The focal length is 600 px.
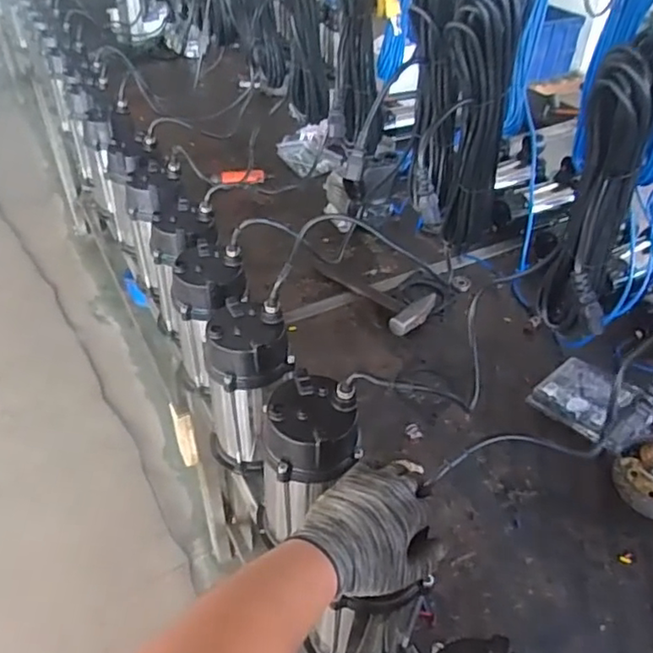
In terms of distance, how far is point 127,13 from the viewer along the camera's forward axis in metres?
2.308

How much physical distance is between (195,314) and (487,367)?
0.568 meters

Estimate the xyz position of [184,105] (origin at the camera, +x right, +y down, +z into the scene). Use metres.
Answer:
(-0.571, -0.889, 2.365)

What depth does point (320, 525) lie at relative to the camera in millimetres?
566

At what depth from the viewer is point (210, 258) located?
0.951 meters

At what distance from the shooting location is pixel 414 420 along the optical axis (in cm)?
105.8

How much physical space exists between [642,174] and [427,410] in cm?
53.7

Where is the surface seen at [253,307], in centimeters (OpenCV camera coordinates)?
(-10.7, -2.7, 86.4)

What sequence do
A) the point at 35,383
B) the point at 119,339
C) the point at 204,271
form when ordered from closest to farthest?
the point at 204,271 → the point at 35,383 → the point at 119,339

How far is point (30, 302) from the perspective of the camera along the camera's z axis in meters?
2.471

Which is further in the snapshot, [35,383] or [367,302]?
[35,383]

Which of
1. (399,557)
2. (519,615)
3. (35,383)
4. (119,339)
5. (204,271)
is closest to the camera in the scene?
(399,557)

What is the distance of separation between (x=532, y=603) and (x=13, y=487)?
1.519 m

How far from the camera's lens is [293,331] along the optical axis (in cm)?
120.0

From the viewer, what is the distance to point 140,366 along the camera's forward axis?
7.193 feet

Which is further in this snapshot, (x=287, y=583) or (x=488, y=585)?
(x=488, y=585)

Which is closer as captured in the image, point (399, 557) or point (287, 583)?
point (287, 583)

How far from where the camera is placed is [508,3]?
2.088 ft

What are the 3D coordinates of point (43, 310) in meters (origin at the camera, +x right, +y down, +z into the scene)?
(-1.165, -0.066, 2.428)

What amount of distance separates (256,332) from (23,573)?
130.5cm

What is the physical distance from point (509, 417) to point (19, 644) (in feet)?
4.677

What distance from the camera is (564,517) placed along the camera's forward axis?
3.033 feet

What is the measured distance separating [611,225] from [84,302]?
2.241 metres
